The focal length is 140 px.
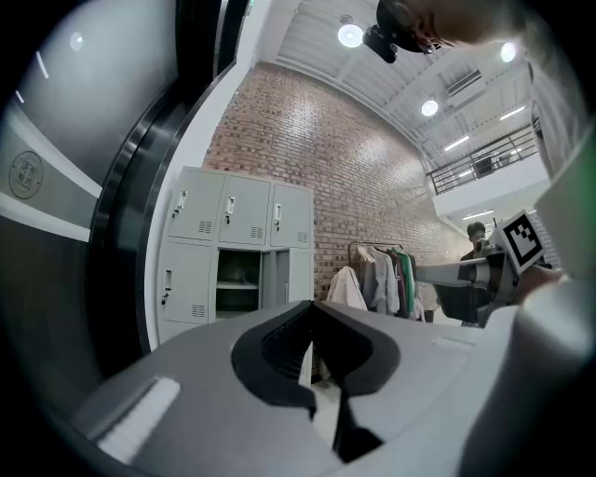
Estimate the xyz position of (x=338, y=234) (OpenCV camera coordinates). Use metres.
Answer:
(0.414, -0.020, 1.426)

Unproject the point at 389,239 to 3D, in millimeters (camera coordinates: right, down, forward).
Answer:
(1248, 50, 1731)

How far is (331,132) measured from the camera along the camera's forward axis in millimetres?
1697

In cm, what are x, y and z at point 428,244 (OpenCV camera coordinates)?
(257.4, 16.5, 219.4)

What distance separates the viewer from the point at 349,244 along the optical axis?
57.07 inches

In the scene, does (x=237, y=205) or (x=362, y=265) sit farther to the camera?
(x=362, y=265)

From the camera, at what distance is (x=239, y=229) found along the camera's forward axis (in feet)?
2.364

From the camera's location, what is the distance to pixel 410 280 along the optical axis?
1.343 meters

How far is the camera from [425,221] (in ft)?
7.339

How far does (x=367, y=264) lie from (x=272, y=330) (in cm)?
139.5

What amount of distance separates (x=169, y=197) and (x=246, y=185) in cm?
45.9

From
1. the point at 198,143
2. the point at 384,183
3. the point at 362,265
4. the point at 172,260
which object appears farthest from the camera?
the point at 384,183

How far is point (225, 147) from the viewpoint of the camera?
115.6 centimetres

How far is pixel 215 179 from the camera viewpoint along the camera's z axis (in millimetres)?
706

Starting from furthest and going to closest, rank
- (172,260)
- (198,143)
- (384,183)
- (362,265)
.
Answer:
(384,183) → (362,265) → (198,143) → (172,260)

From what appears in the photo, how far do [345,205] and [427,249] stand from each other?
7.053 ft

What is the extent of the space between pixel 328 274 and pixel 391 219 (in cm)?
132.3

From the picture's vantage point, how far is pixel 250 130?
50.44 inches

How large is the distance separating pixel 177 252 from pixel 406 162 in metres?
3.753

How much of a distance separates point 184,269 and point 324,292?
1.124 meters

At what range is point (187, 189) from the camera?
0.633 meters

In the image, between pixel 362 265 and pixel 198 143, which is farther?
pixel 362 265

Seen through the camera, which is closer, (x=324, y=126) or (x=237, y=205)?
(x=237, y=205)
